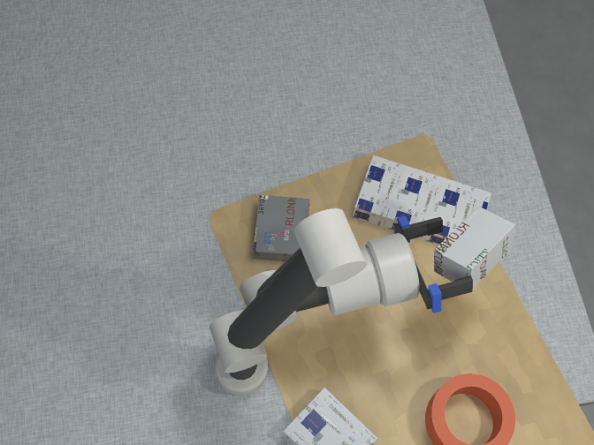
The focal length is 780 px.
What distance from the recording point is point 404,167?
117.3 centimetres

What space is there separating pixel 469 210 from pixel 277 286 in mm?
441

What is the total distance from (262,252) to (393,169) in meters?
0.236

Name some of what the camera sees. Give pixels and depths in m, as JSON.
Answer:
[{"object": "box", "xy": [475, 246], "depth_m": 0.928}]

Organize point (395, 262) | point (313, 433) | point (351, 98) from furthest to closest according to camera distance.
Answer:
point (351, 98) → point (313, 433) → point (395, 262)

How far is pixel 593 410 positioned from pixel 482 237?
110.6 centimetres

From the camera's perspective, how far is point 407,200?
3.777 ft

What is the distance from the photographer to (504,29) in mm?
2272

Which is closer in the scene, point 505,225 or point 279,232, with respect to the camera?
point 505,225

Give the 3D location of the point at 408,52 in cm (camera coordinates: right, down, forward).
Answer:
(18.6, -28.3, 130.4)

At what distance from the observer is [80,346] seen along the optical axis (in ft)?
3.581

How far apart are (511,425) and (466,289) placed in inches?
8.90

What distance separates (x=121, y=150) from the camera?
1215 mm

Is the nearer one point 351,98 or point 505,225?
point 505,225

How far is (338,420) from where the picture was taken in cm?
103.2

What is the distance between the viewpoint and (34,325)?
1102 mm

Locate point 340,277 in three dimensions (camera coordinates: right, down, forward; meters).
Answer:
(0.043, 0.054, 0.761)

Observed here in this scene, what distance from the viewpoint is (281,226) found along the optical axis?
113.6 cm
